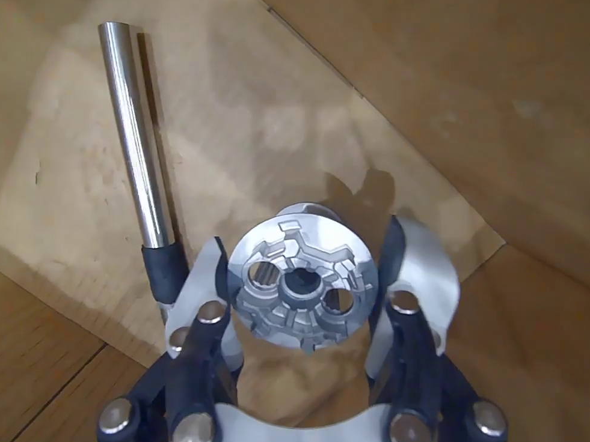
**Question:** Can the hand, opened 1.2 in, get around the round metal hub located at (301,274)? Reply YES or NO.
**Answer:** NO

**Question:** Can the hand, opened 1 in, get around the shiny metal rod? Reply YES or NO.
**Answer:** YES

**Question:** Roughly how long would you say the shiny metal rod is? [inches] Digits only.
**Answer:** 4.1

